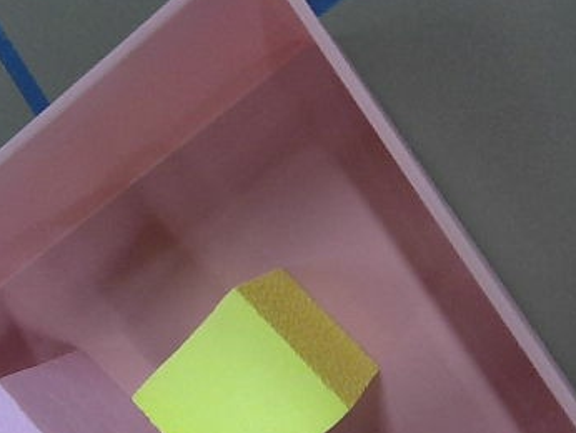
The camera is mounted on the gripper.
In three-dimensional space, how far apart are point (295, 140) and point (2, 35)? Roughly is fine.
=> around 6 in
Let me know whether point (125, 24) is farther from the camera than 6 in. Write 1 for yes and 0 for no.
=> 1
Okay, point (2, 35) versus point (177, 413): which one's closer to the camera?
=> point (177, 413)
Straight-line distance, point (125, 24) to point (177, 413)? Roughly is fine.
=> around 7 in
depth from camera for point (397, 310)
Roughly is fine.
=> around 13 in
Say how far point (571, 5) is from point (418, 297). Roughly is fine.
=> around 5 in
